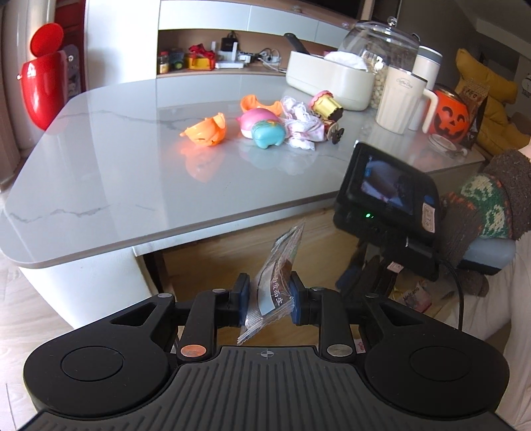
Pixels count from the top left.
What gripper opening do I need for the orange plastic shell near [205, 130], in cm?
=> Just about 4.1 centimetres.
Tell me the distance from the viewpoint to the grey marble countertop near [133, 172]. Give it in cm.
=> 21.3 centimetres or so.
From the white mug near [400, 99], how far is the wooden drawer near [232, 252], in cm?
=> About 42.2 centimetres, straight-line.
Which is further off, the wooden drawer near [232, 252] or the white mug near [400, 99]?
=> The more distant is the white mug.
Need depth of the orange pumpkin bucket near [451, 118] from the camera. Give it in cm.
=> I'd estimate 45.6 centimetres.
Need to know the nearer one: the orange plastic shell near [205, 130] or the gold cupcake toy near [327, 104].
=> The orange plastic shell is nearer the lens.
